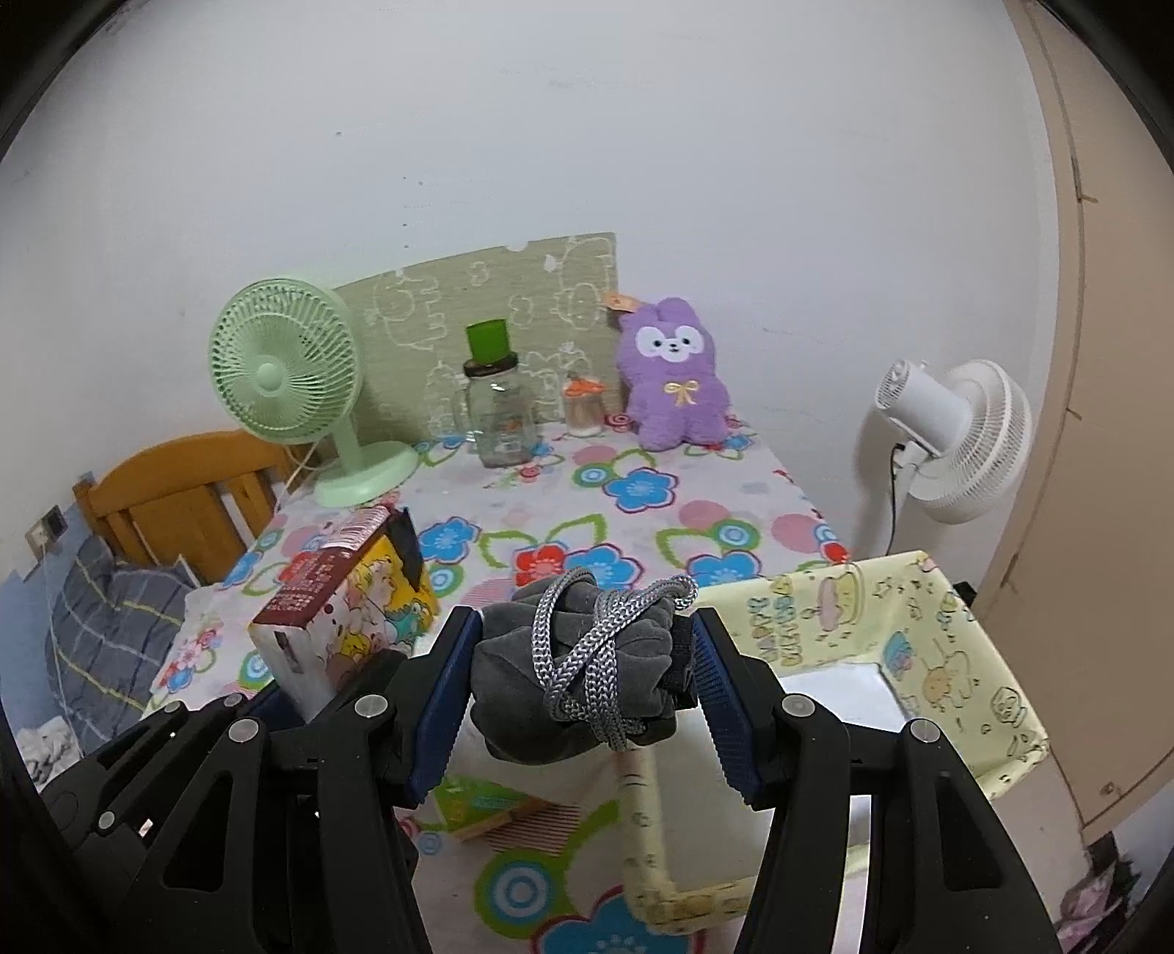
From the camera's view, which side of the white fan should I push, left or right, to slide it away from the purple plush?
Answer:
left
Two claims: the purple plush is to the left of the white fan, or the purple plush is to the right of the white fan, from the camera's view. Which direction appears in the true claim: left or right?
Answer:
left
